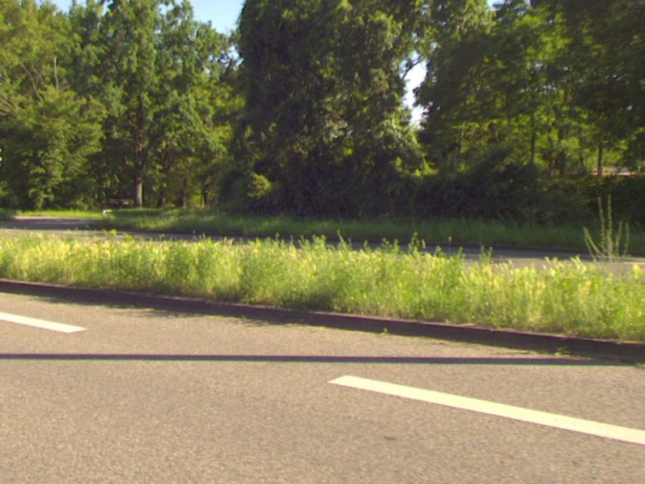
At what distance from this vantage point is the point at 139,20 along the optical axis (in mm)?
48637

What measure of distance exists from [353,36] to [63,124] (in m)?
20.2

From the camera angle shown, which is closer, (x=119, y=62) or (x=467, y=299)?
(x=467, y=299)

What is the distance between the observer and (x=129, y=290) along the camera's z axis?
9456 mm

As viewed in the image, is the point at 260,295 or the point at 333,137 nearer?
the point at 260,295

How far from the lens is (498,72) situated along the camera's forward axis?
142 ft

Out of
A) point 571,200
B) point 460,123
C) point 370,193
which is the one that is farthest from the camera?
point 460,123

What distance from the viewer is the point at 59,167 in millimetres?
44255

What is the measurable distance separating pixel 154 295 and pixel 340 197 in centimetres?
2365

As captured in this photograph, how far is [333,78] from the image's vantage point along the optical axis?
3473 cm

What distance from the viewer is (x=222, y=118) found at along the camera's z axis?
58593mm

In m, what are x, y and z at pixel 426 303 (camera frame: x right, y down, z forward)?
(1.03, 0.59, 8.38)

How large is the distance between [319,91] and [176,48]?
22215mm

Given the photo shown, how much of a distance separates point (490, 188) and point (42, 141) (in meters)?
25.3

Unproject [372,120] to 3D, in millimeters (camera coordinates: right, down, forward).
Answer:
(1806, -4394, 30025)

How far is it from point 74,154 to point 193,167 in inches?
570

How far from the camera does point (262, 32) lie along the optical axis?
3230cm

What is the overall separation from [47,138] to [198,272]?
3671cm

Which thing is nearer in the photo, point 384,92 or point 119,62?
point 384,92

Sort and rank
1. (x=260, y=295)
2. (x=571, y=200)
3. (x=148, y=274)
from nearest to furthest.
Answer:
(x=260, y=295) → (x=148, y=274) → (x=571, y=200)

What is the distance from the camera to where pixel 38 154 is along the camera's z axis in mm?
43131

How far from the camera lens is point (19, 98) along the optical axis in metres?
49.5

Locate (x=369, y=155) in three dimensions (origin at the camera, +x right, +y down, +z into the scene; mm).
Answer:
(1746, -3233, 31111)
